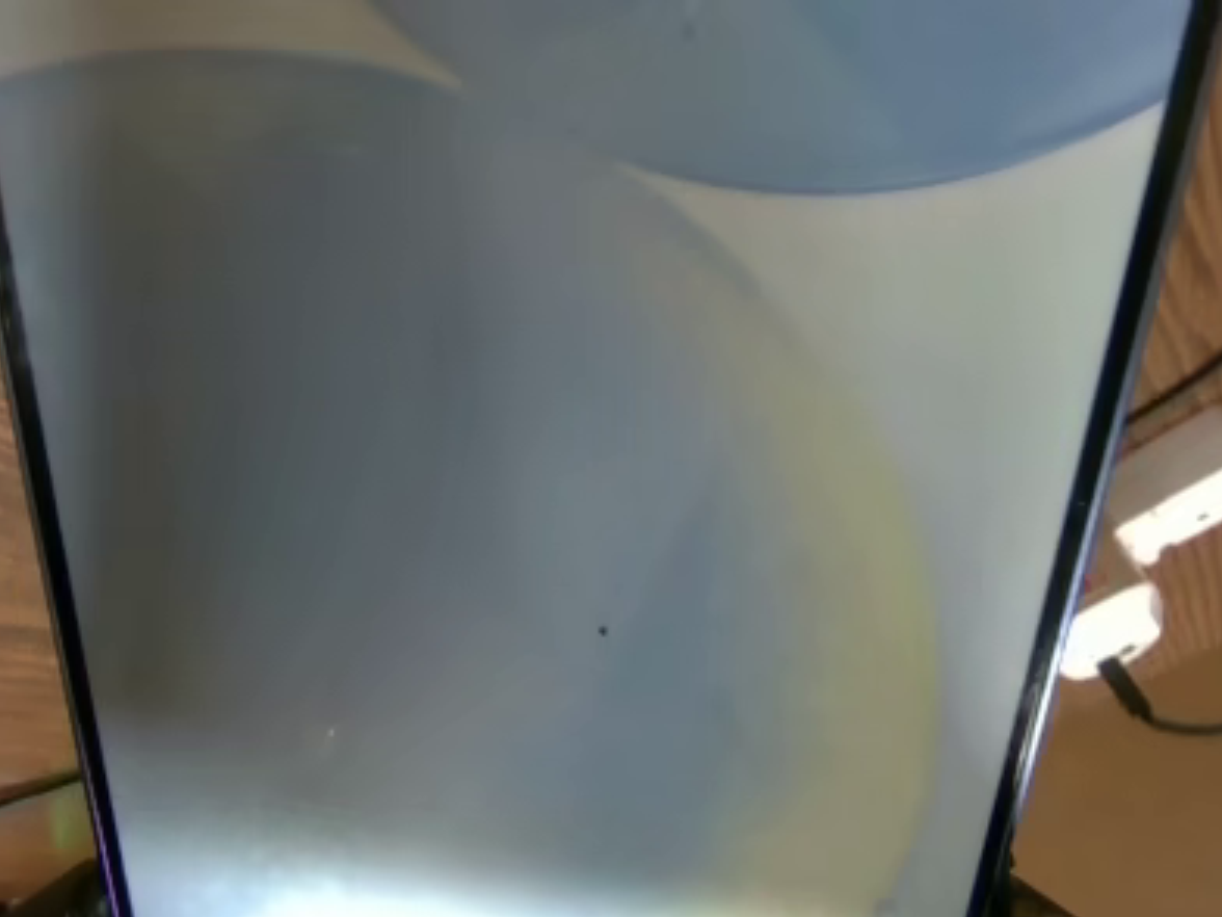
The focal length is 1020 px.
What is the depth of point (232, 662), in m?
0.078
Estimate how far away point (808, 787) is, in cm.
8.0
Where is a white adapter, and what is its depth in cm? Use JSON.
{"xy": [1195, 478], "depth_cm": 36.2}
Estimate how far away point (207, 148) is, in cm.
6.3
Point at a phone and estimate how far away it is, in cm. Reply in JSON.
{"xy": [572, 322], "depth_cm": 6.7}
